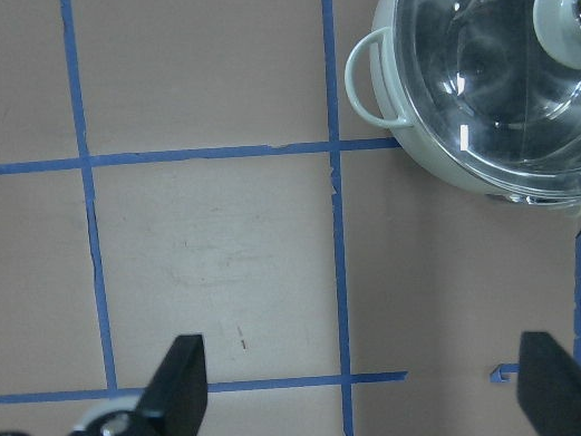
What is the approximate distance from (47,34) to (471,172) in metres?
0.400

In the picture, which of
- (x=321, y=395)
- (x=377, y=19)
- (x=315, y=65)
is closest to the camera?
(x=377, y=19)

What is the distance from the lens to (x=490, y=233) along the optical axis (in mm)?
505

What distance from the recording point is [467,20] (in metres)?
0.425

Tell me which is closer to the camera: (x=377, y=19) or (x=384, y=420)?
(x=377, y=19)

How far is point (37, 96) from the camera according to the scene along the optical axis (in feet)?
1.655

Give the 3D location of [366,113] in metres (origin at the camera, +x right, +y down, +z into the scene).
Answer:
(0.057, -0.078, 0.386)

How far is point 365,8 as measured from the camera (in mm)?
481

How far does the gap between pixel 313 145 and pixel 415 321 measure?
0.204 metres

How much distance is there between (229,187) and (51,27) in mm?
218

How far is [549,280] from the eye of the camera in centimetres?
50.8

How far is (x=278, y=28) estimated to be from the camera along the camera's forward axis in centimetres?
48.6

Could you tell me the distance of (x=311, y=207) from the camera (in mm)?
509

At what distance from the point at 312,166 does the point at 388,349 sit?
20.1 centimetres

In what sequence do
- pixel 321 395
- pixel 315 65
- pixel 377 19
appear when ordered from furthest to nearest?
pixel 321 395 > pixel 315 65 > pixel 377 19

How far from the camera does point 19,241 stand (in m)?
0.525

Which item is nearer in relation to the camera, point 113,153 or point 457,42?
point 457,42

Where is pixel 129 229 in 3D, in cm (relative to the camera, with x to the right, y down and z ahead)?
(-15.6, 1.1, 51.9)

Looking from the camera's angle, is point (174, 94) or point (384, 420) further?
point (384, 420)

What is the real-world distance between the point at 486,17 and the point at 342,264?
0.843 feet

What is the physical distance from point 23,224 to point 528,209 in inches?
19.38

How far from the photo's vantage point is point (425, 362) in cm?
52.6

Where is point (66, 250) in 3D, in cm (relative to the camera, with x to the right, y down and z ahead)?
(-21.9, 3.2, 52.5)
